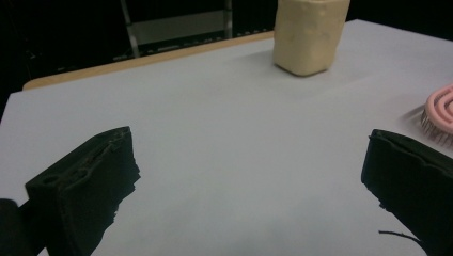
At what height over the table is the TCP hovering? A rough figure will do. 92 millimetres.
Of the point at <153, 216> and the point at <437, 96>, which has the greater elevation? The point at <437, 96>.
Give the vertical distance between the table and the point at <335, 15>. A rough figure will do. 91 millimetres.
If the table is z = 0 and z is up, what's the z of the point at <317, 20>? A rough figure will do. 87 millimetres.
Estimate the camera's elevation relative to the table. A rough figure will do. 168 millimetres.
